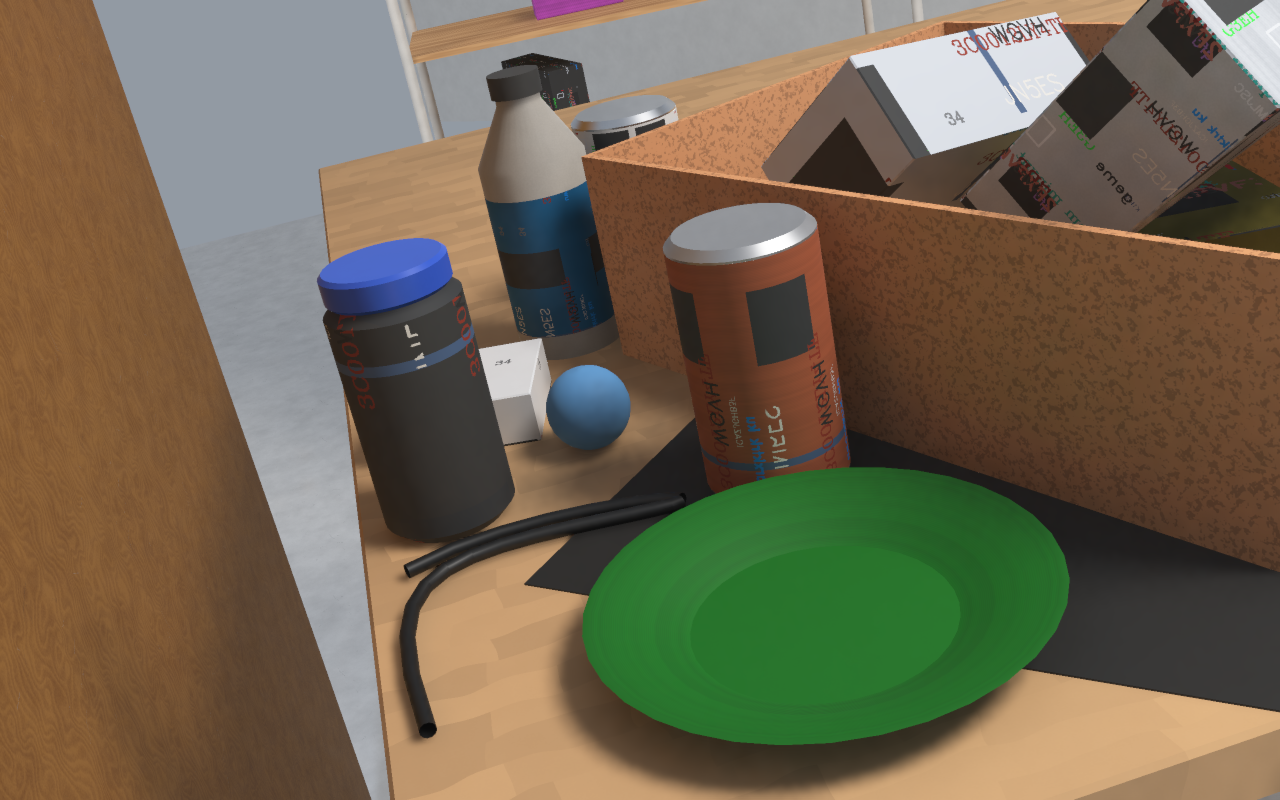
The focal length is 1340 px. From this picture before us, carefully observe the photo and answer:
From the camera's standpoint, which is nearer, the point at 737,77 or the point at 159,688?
the point at 159,688

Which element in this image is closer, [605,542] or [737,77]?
[605,542]

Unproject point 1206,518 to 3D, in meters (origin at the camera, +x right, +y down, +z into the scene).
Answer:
(0.211, 0.044, 0.499)

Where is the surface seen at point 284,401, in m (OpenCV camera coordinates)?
(-0.882, 0.004, 3.329)

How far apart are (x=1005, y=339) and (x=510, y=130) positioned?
0.33 m

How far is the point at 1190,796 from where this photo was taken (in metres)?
0.42

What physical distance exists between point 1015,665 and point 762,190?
0.27 m

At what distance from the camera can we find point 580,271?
0.78 m

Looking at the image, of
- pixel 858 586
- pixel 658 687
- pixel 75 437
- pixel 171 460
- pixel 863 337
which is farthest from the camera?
pixel 171 460

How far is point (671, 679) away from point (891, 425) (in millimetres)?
199

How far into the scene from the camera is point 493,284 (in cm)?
95.5

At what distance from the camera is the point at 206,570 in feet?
3.61

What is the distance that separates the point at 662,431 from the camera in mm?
686

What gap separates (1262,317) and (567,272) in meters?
0.42

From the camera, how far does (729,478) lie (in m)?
0.59

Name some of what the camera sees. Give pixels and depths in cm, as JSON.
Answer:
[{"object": "ball", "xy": [588, 407], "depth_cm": 65.6}, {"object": "jar", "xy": [416, 389], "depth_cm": 58.6}]

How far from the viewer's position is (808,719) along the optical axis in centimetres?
44.0

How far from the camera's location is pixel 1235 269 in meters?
0.45
